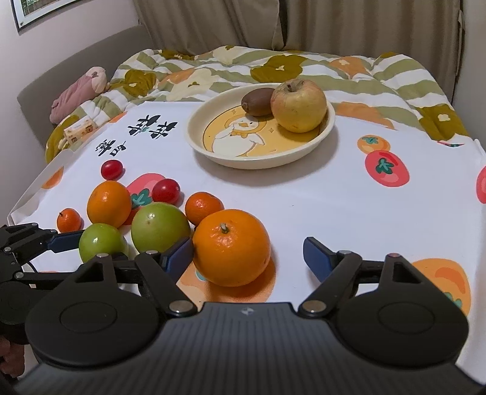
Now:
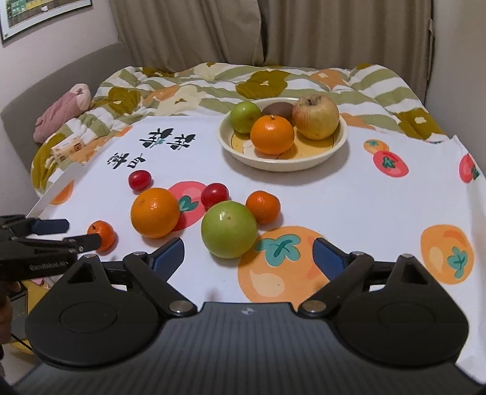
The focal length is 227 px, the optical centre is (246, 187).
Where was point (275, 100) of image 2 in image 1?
[262, 85]
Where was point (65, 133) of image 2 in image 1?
[79, 115]
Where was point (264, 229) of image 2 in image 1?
hidden
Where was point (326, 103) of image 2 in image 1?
[309, 89]
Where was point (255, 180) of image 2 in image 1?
[216, 176]
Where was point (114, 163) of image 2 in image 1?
[101, 149]
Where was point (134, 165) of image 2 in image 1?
[115, 153]
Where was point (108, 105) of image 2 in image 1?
[123, 88]
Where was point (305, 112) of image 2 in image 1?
[280, 100]
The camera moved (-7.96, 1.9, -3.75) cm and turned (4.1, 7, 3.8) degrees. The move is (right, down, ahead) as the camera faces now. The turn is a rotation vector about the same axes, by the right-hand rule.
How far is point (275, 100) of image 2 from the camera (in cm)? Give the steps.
In image 1: (262, 85)
Lens distortion: too large to triangulate
Depth by eye ≈ 39.7 cm
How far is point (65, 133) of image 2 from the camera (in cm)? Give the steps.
In image 1: (79, 115)
Lens distortion: too large to triangulate
Depth by eye ≈ 80.2 cm
